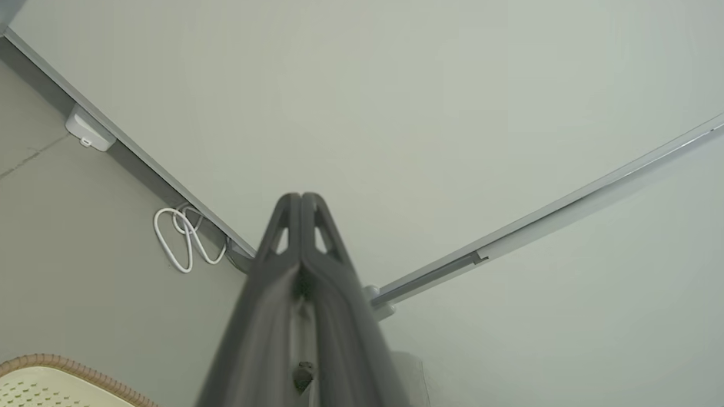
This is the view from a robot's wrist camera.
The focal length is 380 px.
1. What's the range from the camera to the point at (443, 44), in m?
~0.659 m
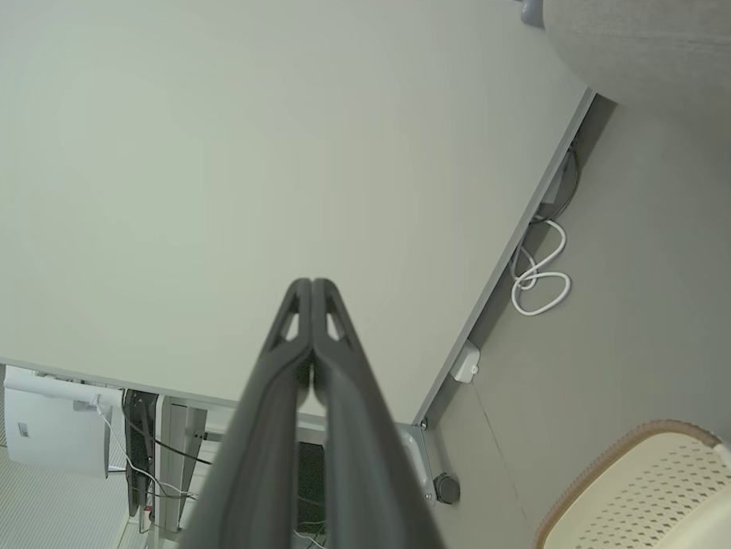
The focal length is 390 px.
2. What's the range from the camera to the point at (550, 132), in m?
~0.719 m
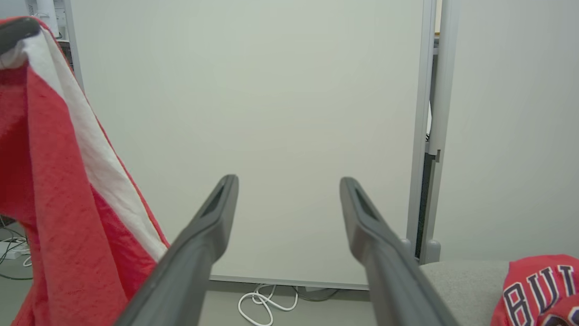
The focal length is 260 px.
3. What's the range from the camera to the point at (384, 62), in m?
~0.642 m
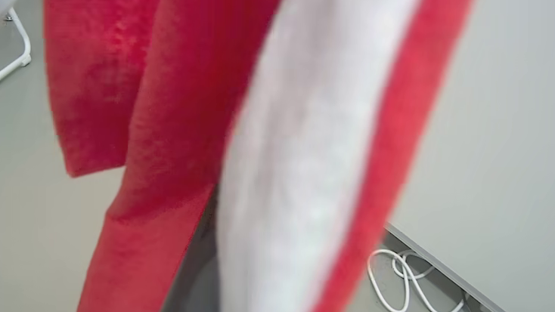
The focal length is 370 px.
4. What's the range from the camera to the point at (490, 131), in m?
~0.621 m
